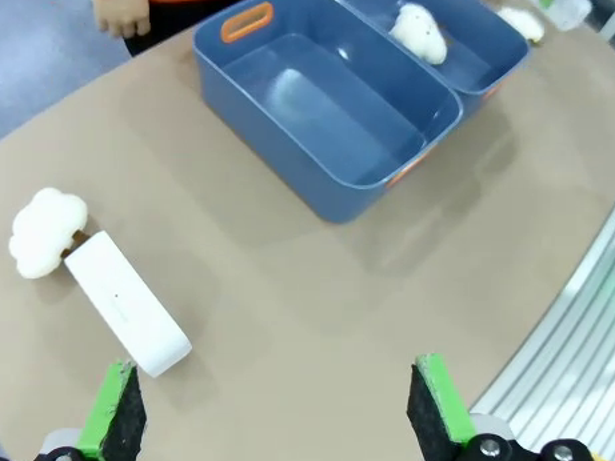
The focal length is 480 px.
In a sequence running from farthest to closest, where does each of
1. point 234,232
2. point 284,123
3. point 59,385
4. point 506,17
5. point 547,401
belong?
point 506,17
point 547,401
point 284,123
point 234,232
point 59,385

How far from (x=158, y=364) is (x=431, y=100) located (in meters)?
0.422

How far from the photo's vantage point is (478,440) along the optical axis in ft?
0.314

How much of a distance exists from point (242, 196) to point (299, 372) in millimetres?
202

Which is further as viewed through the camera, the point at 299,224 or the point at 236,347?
the point at 299,224

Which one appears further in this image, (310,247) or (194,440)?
(310,247)

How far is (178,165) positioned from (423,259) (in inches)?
11.77

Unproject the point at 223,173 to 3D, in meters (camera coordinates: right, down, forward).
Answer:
(-0.095, -0.065, 0.542)

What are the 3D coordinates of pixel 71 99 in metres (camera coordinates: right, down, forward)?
(-0.301, -0.171, 0.555)

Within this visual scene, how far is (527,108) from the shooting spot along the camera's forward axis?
676 millimetres

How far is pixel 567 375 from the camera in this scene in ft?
2.180

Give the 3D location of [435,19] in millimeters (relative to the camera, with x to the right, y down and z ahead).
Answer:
(205, -333, 699)

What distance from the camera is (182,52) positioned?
610mm

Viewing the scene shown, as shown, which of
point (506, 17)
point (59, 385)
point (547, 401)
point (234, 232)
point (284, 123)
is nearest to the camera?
point (59, 385)

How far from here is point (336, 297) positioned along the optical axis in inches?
19.80

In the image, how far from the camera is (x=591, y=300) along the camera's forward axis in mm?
726

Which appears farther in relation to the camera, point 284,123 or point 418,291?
point 284,123

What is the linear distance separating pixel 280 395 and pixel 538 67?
66.6 centimetres

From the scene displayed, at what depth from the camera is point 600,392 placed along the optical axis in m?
0.661

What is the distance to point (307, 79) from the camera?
61.2 centimetres

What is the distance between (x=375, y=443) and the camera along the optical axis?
44.5 cm

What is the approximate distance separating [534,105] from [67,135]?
2.188 feet

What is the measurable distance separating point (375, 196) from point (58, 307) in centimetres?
34.6
